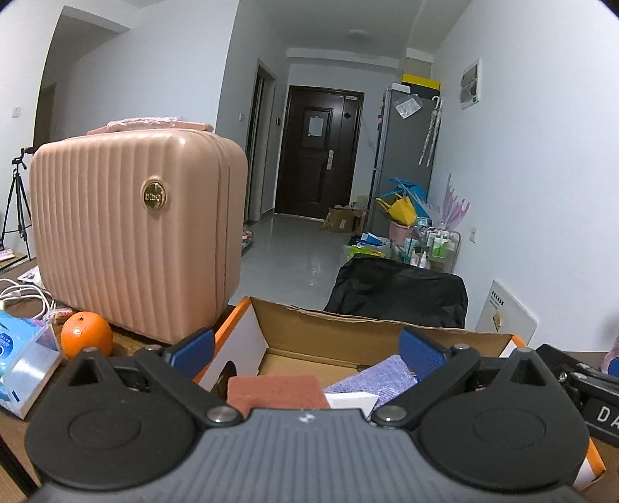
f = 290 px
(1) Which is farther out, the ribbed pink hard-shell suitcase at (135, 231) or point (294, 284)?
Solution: point (294, 284)
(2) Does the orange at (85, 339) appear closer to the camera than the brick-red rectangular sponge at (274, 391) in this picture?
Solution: No
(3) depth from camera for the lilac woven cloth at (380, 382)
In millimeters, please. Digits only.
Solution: 228
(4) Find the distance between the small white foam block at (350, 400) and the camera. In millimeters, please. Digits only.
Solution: 199
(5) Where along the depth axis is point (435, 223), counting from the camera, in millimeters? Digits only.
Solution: 2170
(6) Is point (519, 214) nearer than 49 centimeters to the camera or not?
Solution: No
